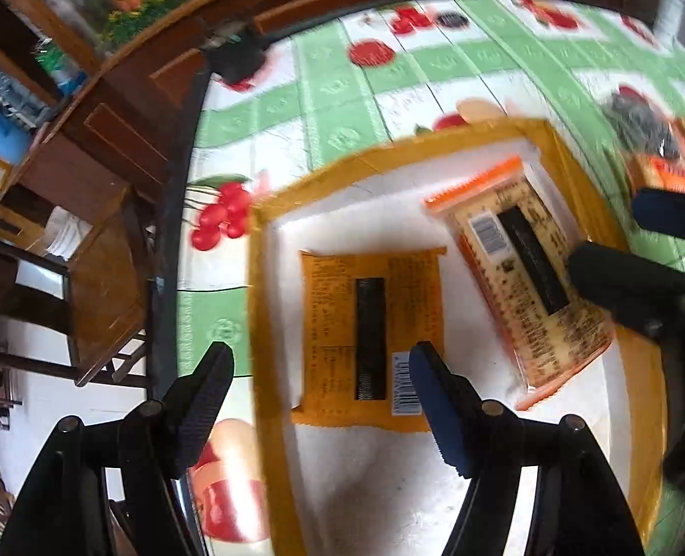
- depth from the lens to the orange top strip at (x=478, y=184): 15 centimetres
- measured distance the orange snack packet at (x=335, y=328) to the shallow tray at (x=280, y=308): 4 centimetres
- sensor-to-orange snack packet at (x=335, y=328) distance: 14 centimetres
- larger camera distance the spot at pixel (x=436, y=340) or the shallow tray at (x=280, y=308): the shallow tray at (x=280, y=308)
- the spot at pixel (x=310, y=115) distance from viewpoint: 22 centimetres
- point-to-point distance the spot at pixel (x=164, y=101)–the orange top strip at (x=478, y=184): 112 centimetres
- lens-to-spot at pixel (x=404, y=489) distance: 13 centimetres
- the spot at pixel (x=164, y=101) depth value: 82 centimetres
